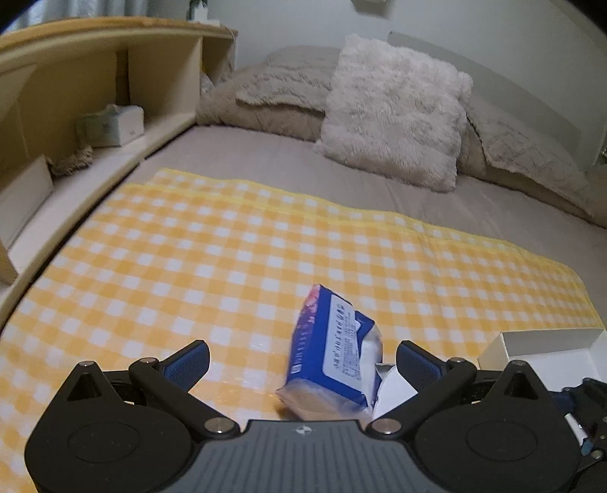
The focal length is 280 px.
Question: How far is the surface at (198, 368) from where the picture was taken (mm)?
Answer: 119mm

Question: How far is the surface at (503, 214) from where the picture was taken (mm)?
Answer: 597mm

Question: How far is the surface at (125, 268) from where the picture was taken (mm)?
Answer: 285mm

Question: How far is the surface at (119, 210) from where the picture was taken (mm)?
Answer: 354mm

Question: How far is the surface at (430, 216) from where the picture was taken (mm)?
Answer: 513mm

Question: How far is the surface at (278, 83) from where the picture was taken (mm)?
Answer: 618mm

